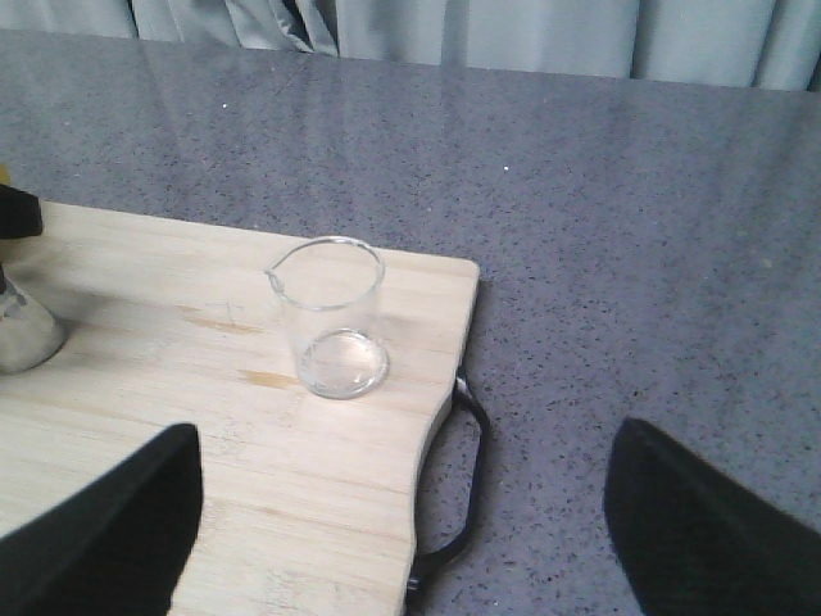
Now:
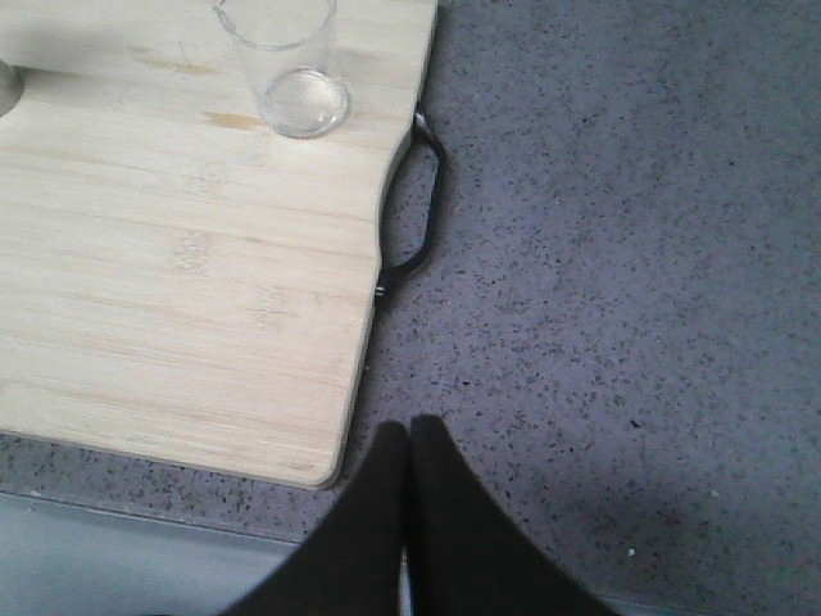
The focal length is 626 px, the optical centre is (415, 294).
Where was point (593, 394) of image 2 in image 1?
out of view
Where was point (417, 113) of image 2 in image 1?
[458, 378]
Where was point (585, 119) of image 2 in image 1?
[636, 393]
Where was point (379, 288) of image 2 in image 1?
[412, 580]
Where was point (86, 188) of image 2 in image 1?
[99, 444]
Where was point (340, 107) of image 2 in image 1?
[379, 369]
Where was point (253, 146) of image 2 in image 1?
[284, 406]
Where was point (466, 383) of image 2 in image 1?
out of view
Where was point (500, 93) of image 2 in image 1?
[544, 361]
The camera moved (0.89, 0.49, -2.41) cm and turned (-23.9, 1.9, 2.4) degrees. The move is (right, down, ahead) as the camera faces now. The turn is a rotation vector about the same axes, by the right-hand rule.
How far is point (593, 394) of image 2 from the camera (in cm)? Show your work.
Same point in image 1: out of view, so can't triangulate
Depth ≈ 27.4 cm
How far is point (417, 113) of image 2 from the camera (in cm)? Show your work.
Same point in image 1: (458, 378)
Lens distortion: small
Without the rotation = (458, 378) rotated by (23.9, -1.9, -2.4) degrees = (436, 110)
Parallax in x = 436 - 417 = 19 px
Pixels from centre = 436 - 415 = 21 px
Depth = (focal length × move right - pixels from centre × move ahead) / parallax = (626 × 0.89 - 21 × (-2.41)) / 19 = (557.14 - (-50.61)) / 19 = 607.75 / 19 = 32.0 cm
